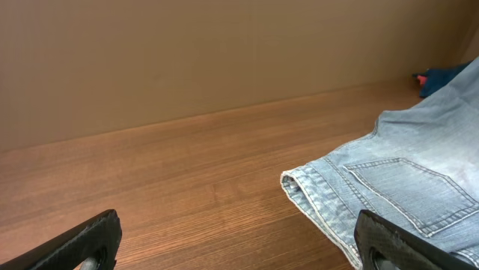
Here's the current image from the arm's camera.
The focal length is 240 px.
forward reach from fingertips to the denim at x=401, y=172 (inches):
9
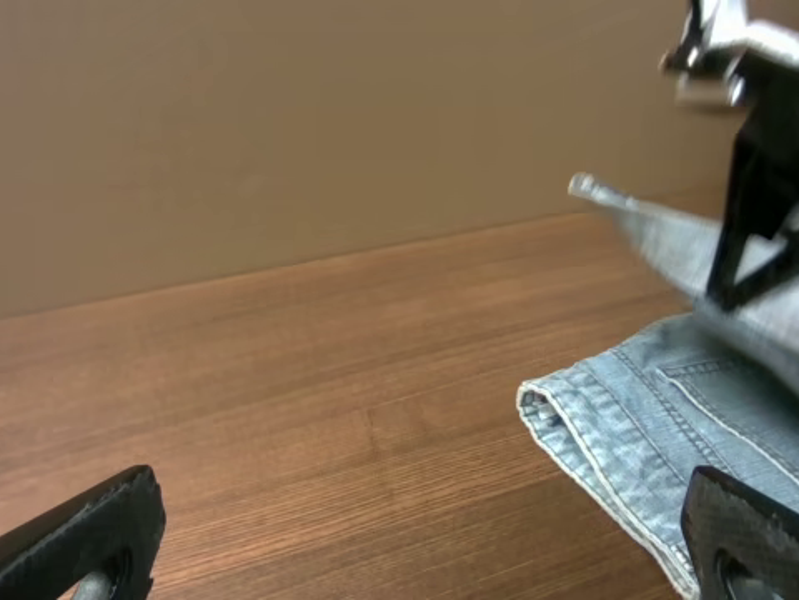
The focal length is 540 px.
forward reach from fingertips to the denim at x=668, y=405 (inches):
9
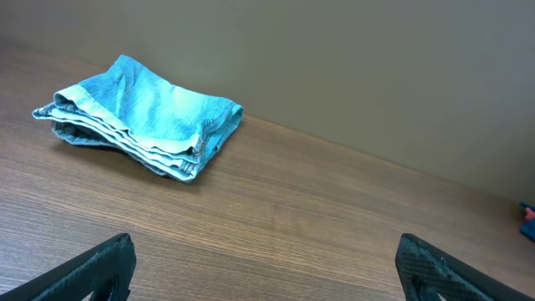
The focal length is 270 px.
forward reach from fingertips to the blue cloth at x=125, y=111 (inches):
12
